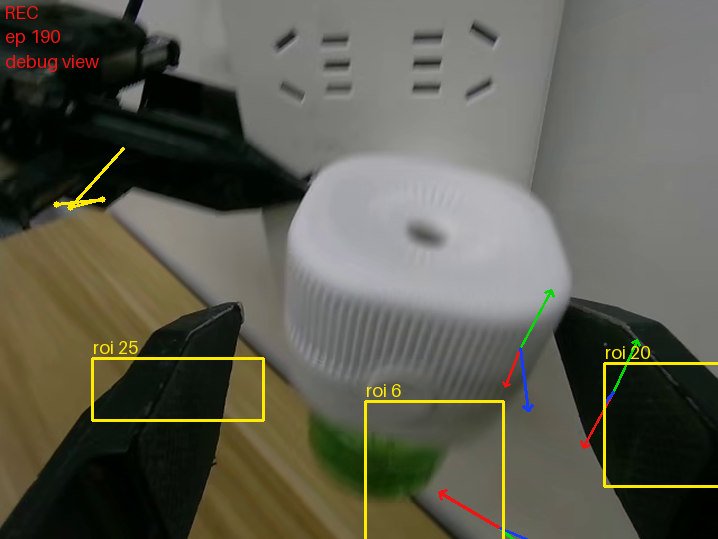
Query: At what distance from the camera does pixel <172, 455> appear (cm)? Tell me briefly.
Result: About 6.5 centimeters from the camera.
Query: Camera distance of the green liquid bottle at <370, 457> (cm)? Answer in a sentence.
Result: I'd estimate 11.5 centimeters.
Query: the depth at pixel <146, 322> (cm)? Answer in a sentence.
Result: It's 42.0 centimeters away.
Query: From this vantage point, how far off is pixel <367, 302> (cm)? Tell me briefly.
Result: 7.5 centimeters, roughly.
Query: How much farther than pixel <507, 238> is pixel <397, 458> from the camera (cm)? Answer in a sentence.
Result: Pixel <397, 458> is 2.1 centimeters farther back.
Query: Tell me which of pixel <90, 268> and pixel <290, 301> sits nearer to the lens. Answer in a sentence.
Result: That would be pixel <290, 301>.
